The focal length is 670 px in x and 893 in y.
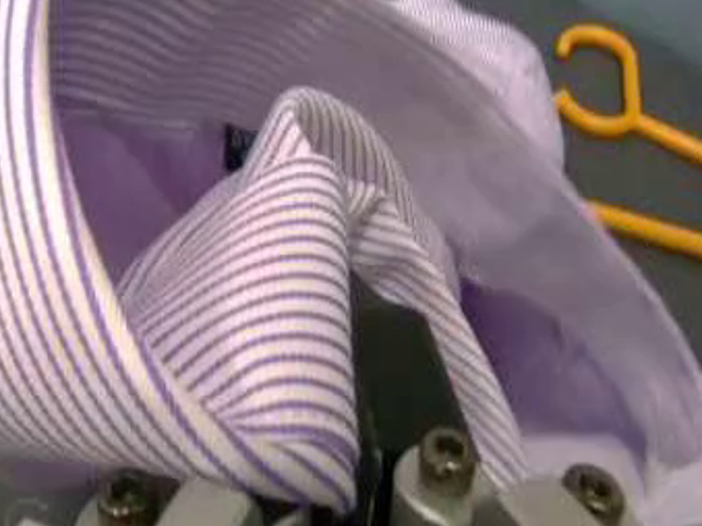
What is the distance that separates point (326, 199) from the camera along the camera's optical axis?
11.8 cm

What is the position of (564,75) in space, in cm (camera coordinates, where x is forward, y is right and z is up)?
(56.2, 16.4, 11.0)

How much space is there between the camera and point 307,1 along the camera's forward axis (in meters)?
0.131

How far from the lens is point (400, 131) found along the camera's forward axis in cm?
15.1

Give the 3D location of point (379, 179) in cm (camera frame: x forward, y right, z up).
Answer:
(14.7, 0.6, 1.3)

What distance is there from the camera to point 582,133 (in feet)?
1.703

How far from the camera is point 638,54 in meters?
0.595

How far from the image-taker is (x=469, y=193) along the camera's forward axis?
163 mm

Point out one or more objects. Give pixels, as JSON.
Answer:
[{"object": "collar", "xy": [268, 359]}]

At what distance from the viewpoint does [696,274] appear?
0.451 meters

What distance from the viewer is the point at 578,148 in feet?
1.663
